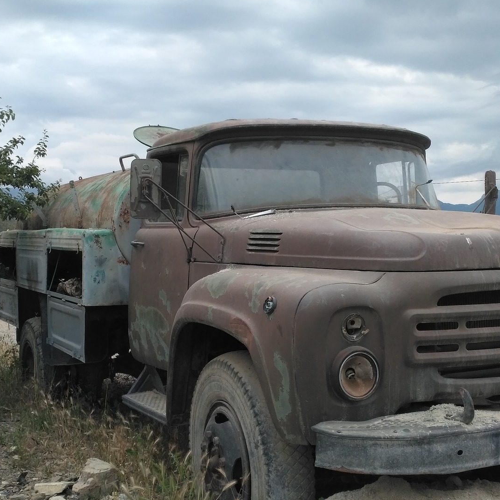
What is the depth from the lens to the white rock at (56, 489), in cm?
486.3
